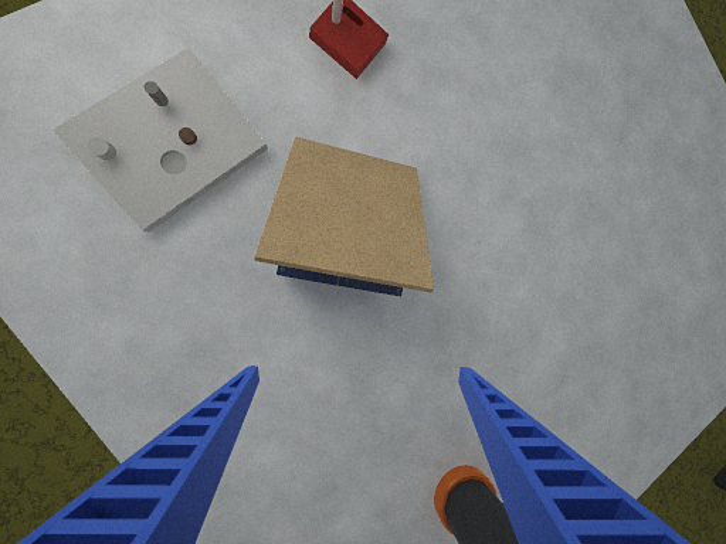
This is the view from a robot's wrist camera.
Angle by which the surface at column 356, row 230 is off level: 36°
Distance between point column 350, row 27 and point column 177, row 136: 27 cm
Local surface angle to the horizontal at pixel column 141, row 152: 0°
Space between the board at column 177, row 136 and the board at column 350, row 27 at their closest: 14 cm
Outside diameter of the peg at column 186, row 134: 2 cm
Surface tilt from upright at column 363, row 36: 90°
